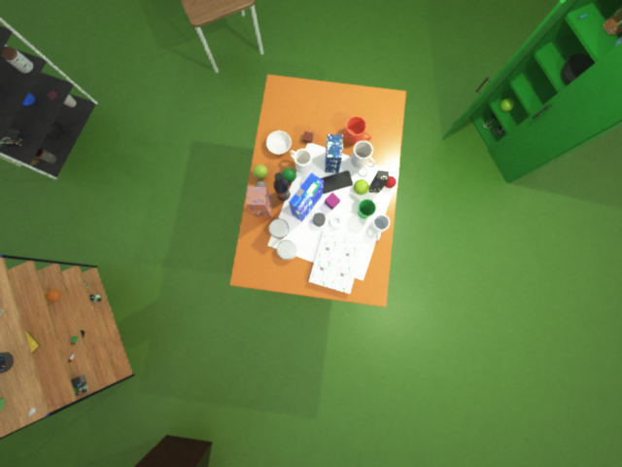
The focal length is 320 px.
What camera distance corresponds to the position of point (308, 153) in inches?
54.31

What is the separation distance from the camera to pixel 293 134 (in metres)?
1.490

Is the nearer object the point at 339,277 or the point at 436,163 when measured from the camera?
the point at 339,277

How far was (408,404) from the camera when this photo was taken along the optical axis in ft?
6.759

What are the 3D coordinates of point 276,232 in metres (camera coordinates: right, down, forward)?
(-0.147, -0.006, 1.371)

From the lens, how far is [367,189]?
4.556ft

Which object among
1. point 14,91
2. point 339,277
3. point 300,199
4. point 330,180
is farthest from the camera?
point 14,91

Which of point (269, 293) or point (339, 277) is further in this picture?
point (269, 293)

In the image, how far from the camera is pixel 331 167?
4.581ft

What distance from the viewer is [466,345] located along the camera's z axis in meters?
2.122

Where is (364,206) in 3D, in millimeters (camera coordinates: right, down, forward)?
(237, -117, 1411)

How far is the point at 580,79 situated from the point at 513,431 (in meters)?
2.048

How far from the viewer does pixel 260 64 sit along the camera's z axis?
249.2 cm

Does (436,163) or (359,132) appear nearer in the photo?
(359,132)

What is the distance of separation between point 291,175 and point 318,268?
413 millimetres

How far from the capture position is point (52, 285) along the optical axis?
185.0 centimetres

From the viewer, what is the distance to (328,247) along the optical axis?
136.8cm

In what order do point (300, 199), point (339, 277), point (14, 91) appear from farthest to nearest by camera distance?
1. point (14, 91)
2. point (339, 277)
3. point (300, 199)

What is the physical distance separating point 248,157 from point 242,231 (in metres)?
1.107

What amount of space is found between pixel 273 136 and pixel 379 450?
197.5cm

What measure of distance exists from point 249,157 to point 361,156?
1.143 metres

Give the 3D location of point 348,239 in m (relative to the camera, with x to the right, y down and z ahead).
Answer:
(0.160, 0.027, 1.373)

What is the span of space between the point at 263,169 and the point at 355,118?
0.465 metres
